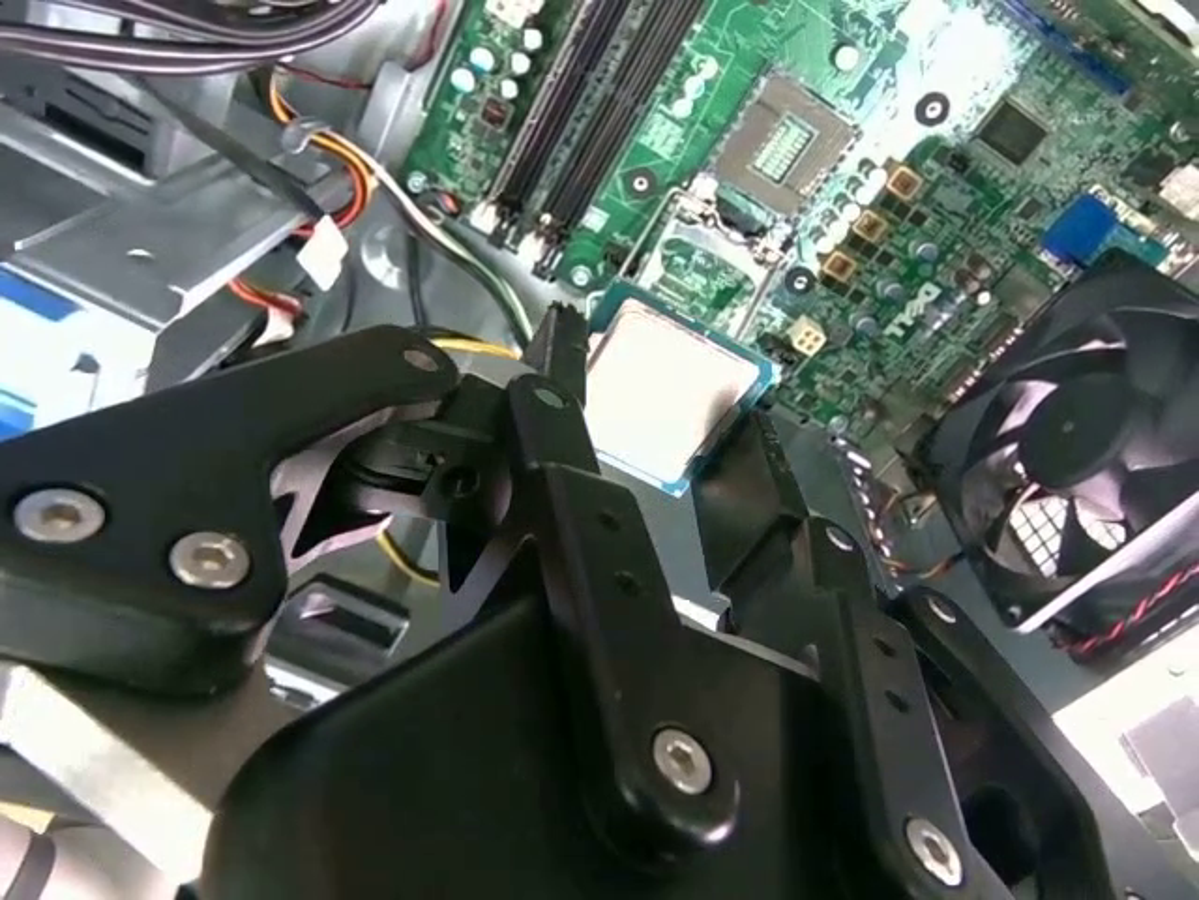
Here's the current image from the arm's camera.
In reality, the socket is 3.7 centimeters wide.
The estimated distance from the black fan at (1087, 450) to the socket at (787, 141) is 14.4 centimeters.
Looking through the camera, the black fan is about 20.9 centimeters away.
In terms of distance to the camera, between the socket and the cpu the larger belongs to the socket.
